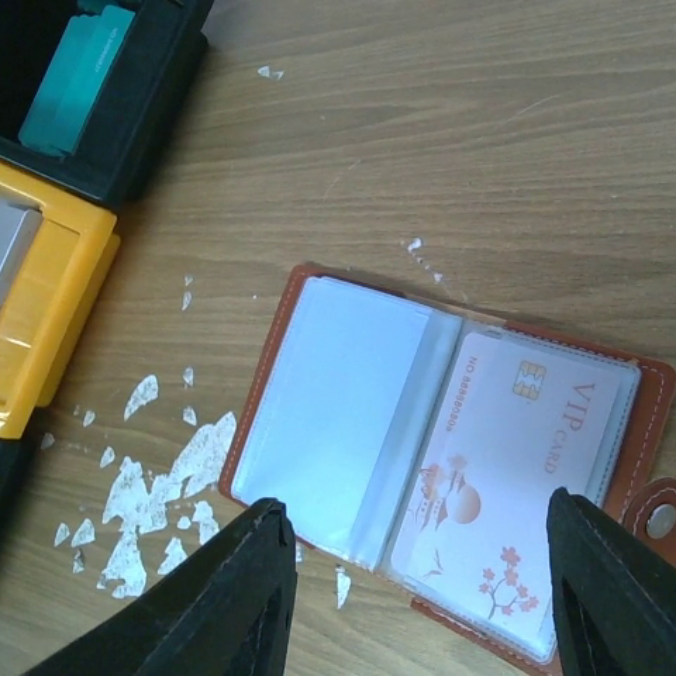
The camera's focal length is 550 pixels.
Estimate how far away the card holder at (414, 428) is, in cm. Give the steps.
Actual size ≈ 9.8 cm
Edge pixels: (404, 587), (494, 318)
Size in pixels = √((494 - 404)² + (587 - 318)²) = 284 px
Distance = focal length × actual size / size in pixels = 550 × 9.8 / 284 = 19.0 cm
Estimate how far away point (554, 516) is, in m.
0.09
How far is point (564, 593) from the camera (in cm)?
8.3
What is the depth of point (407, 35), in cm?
24.7
